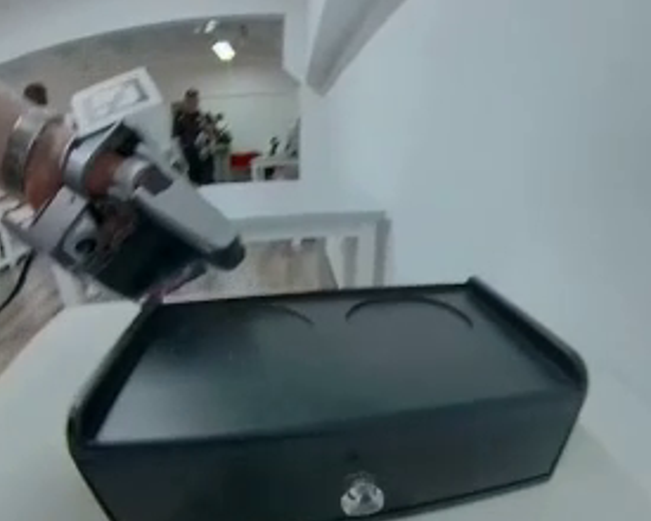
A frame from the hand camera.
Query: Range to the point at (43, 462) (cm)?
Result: Its depth is about 20.7 cm.
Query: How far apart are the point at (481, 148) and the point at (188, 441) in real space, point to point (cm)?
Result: ~54.5 cm
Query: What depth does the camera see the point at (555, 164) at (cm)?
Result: Around 35.4 cm.
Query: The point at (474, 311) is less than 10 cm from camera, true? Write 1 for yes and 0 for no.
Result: 0
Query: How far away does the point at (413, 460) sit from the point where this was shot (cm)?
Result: About 13.7 cm from the camera.
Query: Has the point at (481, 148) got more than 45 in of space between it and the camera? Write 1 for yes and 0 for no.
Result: 0
